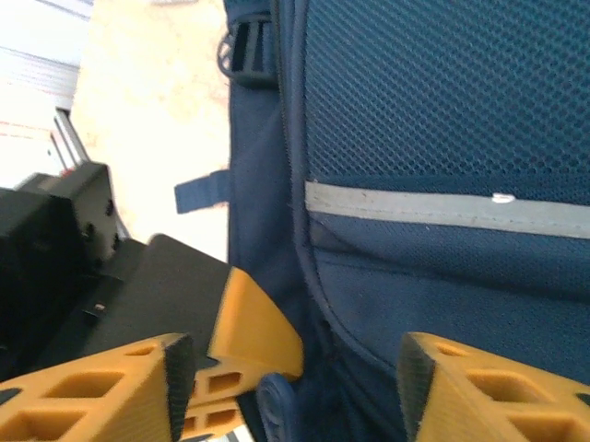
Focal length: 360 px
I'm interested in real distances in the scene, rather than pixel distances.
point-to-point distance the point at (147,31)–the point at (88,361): 14 inches.
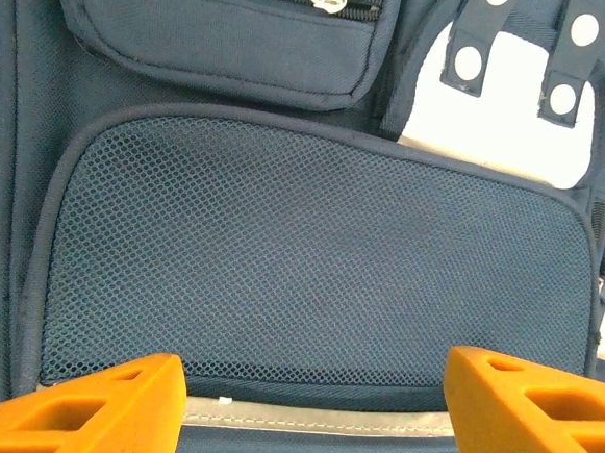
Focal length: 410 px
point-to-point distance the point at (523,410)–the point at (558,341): 7 inches.
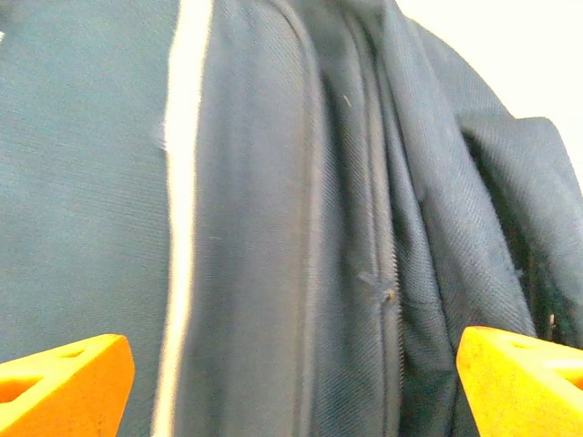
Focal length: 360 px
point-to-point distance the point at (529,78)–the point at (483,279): 5 inches.
